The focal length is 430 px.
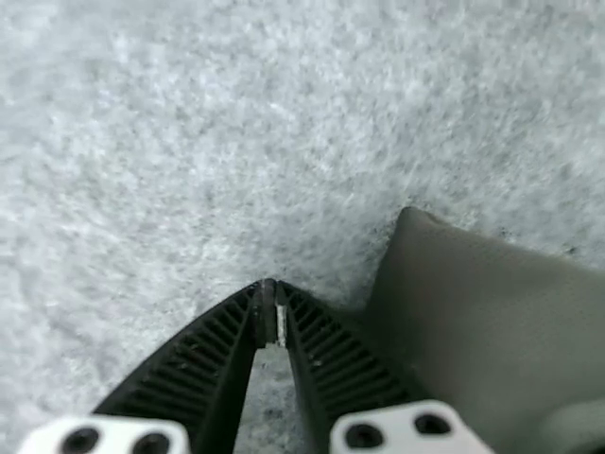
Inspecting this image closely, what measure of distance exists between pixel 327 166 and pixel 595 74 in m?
0.073

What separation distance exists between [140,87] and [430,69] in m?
0.070

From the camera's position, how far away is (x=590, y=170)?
4.63 inches

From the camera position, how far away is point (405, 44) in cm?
10.4

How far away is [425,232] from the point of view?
0.117 meters

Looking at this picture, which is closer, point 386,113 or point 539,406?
point 386,113

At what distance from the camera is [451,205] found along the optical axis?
0.117 m

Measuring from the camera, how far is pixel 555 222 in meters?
0.121

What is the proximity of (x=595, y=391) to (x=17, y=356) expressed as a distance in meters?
0.165

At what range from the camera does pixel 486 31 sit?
0.346 ft

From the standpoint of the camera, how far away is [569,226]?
0.399ft

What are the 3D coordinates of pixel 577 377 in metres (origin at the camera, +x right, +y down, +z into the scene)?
(0.085, 0.046, 0.127)

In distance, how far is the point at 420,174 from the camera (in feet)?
0.373

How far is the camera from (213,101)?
0.335ft

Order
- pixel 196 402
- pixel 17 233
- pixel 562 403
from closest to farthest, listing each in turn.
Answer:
pixel 196 402
pixel 17 233
pixel 562 403

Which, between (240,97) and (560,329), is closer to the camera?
(240,97)

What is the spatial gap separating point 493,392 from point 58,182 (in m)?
0.134

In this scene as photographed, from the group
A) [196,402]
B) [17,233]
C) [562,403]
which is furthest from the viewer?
[562,403]

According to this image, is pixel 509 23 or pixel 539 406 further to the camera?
pixel 539 406

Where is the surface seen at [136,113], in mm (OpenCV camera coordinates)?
(-36, -25, 101)

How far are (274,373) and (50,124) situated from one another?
8.7cm

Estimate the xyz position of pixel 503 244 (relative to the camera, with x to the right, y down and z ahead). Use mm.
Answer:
(58, 6, 119)

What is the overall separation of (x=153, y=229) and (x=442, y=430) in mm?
78
